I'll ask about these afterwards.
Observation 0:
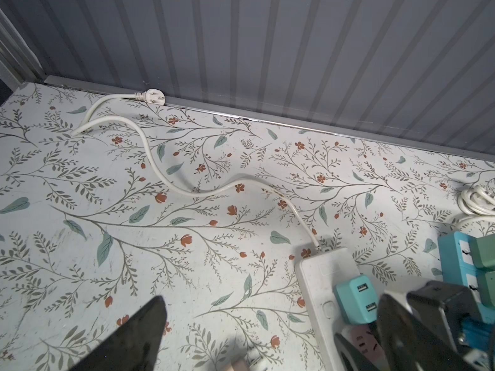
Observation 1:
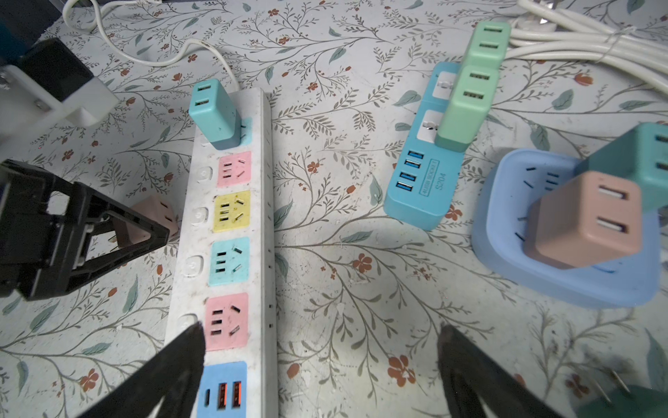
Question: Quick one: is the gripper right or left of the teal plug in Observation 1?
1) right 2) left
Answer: 2)

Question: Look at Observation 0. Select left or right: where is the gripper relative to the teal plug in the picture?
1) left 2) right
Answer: 1)

